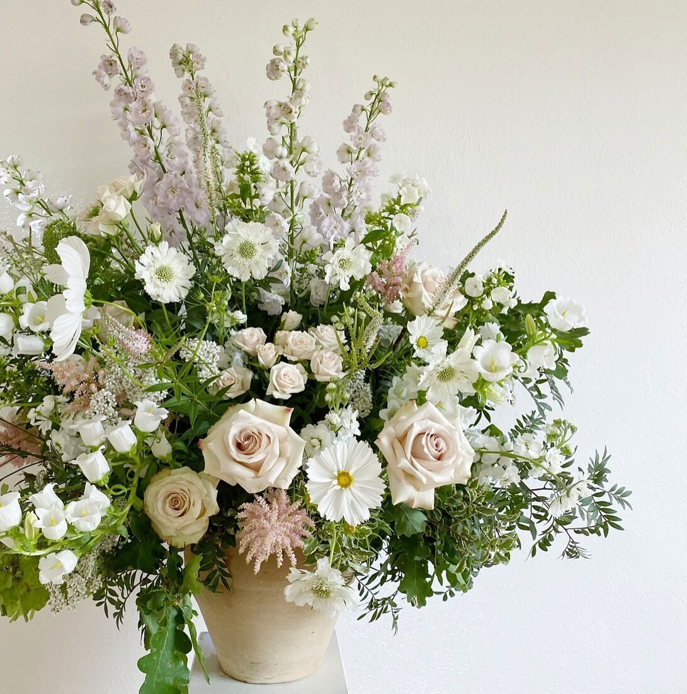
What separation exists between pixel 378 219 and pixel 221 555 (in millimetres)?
472

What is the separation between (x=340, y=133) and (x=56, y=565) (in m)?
0.81

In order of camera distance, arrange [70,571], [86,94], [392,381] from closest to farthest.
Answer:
[70,571], [392,381], [86,94]

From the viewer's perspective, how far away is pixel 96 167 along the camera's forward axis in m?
1.11

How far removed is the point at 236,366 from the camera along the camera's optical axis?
2.58 feet

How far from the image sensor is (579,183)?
1.19 m

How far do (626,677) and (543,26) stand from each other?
1177mm

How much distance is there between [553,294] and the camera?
2.77ft

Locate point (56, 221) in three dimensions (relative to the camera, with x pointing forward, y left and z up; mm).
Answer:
(881, 369, 161)

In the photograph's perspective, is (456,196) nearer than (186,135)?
No

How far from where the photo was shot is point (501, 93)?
1.17m

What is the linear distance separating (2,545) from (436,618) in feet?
2.55

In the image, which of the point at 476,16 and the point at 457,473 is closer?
the point at 457,473

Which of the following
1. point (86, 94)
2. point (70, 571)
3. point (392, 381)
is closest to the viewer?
point (70, 571)

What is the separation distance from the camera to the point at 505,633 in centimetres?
125

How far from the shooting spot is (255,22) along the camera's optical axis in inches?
44.0

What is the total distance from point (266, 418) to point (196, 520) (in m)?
0.13

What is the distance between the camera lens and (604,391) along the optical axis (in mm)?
1213

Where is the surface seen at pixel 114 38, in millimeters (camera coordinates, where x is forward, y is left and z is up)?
(1099, 367, 495)

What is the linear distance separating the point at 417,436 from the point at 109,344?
33 centimetres

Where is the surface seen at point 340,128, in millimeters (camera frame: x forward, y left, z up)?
(1144, 5, 364)

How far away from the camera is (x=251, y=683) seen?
0.88m

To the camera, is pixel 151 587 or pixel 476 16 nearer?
pixel 151 587
